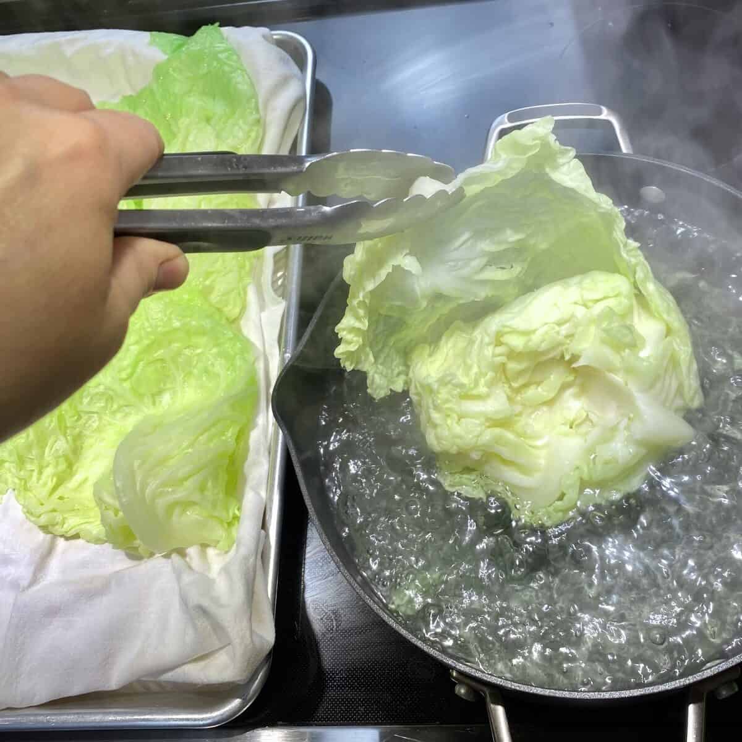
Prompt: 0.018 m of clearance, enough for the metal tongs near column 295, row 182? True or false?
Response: false

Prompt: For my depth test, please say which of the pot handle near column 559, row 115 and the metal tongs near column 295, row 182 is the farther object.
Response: pot handle

